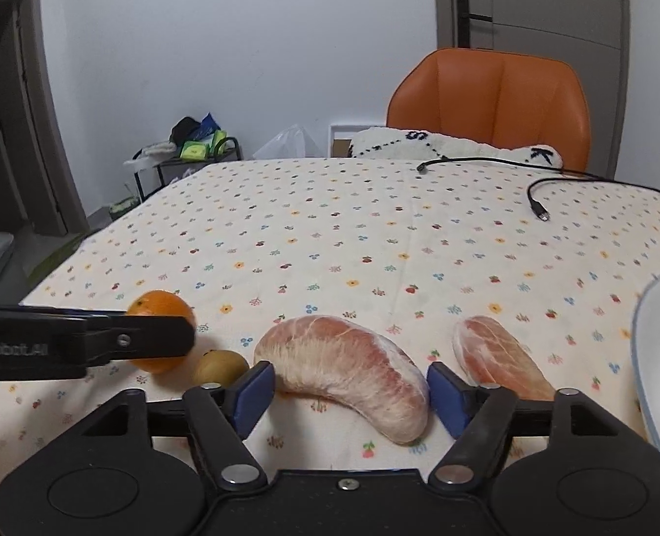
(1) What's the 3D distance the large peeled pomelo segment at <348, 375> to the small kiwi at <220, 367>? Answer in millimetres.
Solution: 54 millimetres
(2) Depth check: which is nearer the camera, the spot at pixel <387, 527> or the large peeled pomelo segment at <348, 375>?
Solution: The spot at pixel <387, 527>
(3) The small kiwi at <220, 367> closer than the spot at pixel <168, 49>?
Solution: Yes
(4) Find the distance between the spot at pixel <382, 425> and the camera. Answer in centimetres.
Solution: 13.4 centimetres
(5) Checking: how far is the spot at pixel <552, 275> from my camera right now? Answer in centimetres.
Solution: 21.4 centimetres
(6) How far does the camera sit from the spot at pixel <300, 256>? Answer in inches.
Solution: 10.4 inches
